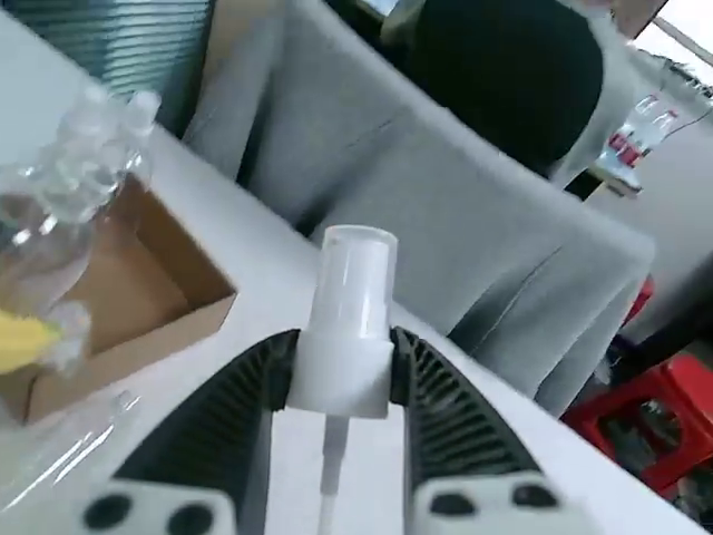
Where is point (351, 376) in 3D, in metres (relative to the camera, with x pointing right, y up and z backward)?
(-0.004, -0.026, -0.121)

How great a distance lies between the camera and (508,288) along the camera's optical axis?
530mm

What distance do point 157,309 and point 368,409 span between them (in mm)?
319

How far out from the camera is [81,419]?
31.8 cm

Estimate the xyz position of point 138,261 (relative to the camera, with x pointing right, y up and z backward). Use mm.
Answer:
(-188, 5, -415)

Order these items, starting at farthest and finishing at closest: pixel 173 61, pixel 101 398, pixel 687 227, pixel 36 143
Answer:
pixel 687 227 → pixel 173 61 → pixel 36 143 → pixel 101 398

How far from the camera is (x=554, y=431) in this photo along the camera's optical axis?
51.3 cm

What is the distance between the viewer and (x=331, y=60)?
1.553ft

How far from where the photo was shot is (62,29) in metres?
0.943

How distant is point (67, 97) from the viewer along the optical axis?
1.696ft

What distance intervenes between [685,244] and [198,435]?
228.9cm

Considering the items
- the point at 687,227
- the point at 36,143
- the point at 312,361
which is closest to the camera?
the point at 312,361

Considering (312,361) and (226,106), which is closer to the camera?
(312,361)

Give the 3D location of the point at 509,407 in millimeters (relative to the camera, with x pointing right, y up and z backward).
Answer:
(144, -140, -506)

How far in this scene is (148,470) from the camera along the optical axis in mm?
81

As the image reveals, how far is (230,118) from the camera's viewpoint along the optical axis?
543 millimetres

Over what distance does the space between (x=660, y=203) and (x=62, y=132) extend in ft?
6.955

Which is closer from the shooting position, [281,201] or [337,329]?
[337,329]

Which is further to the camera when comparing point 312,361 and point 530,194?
point 530,194

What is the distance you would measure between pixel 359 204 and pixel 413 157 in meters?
0.080

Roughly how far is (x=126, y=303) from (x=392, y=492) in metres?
0.249

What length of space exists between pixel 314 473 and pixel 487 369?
0.905ft

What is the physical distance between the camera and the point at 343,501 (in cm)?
36.3
